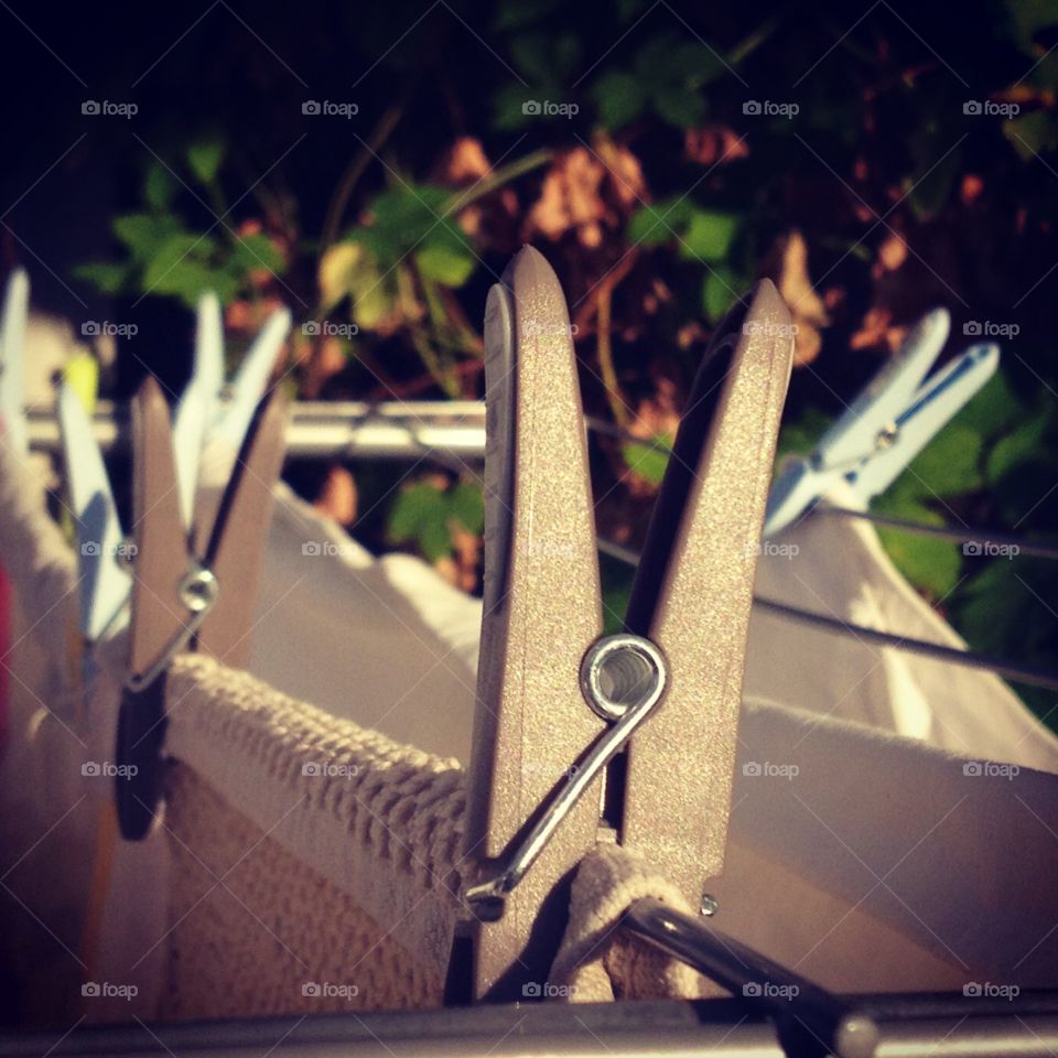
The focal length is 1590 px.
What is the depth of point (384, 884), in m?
0.168
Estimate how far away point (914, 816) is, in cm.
17.9
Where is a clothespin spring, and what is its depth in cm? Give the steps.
Pixel: (617, 703)
Edges: (483, 921), (650, 641)
Size in pixels = sqrt((650 - 483)^2 + (921 - 641)^2) = 326 px
Physical size ≈ 3.2 cm
Distance = focal length * physical size / size in pixels = 1590 * 3.2 / 326 = 15.6 cm
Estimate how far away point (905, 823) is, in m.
0.179
